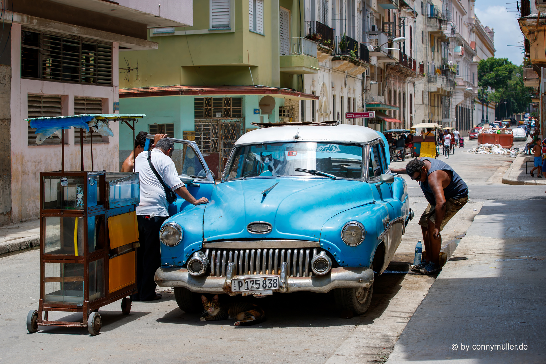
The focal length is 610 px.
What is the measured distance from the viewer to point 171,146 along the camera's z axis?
22.3 feet

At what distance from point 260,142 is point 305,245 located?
6.56 ft

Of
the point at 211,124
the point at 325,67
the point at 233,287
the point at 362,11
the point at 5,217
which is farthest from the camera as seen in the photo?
the point at 362,11

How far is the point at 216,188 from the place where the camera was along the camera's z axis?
649cm

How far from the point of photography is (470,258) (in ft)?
25.4

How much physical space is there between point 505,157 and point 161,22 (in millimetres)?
29450

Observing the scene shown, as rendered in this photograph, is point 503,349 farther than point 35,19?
No

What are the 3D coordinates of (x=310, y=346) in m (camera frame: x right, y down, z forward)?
(0.29, 1.29, 4.78)

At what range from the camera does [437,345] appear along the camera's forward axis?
4422mm

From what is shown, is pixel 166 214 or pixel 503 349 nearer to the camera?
pixel 503 349

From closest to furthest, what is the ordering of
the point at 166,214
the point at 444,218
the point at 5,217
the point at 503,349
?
the point at 503,349 < the point at 166,214 < the point at 444,218 < the point at 5,217

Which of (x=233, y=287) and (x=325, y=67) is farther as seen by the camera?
(x=325, y=67)

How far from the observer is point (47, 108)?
13672 millimetres

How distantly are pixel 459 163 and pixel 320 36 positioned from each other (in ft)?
33.9

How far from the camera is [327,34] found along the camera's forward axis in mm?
30578

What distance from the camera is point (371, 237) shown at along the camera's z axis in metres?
5.39

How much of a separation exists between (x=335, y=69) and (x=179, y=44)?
12.3m

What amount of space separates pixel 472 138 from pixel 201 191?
75545 mm

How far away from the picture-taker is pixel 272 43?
24.7 m

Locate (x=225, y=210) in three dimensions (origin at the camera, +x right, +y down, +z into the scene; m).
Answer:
(-0.45, 0.27, 5.76)

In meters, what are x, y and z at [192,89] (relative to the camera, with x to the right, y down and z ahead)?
(-2.73, -3.14, 20.66)

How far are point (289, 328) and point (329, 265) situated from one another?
0.68 meters

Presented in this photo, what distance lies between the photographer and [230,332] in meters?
5.30
